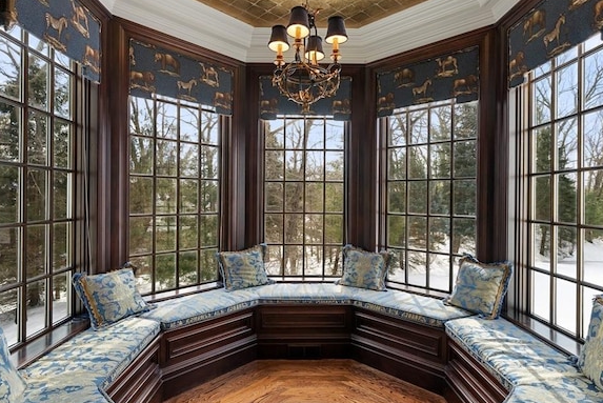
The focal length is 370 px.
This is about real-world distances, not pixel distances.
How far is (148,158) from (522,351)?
315 cm

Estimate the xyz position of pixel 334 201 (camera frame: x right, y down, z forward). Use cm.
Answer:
(35, 0, 391)

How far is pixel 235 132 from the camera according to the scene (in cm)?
372

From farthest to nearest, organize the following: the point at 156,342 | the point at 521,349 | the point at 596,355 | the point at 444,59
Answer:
the point at 444,59 → the point at 156,342 → the point at 521,349 → the point at 596,355

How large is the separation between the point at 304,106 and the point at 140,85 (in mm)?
1525

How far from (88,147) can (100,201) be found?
1.37 feet

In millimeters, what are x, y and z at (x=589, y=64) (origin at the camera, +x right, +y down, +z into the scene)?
(1775, -842, 2204)

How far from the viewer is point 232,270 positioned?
354cm

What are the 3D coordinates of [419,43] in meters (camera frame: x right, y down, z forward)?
(1.10, -1.47, 3.38)

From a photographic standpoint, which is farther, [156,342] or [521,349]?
[156,342]

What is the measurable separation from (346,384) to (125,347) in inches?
65.6

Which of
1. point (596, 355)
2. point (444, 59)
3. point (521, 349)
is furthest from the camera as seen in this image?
point (444, 59)

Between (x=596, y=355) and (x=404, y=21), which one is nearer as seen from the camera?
(x=596, y=355)

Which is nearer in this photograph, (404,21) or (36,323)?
(36,323)

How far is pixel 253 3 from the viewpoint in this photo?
126 inches

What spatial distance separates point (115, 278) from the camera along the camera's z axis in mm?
2739

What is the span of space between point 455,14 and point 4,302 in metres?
3.80

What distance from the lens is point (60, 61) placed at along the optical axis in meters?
2.57

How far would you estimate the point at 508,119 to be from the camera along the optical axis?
289cm

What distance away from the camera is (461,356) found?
2.53 meters

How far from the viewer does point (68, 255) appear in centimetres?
271

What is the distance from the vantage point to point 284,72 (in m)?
2.27

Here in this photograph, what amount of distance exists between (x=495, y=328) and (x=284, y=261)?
2.10 meters
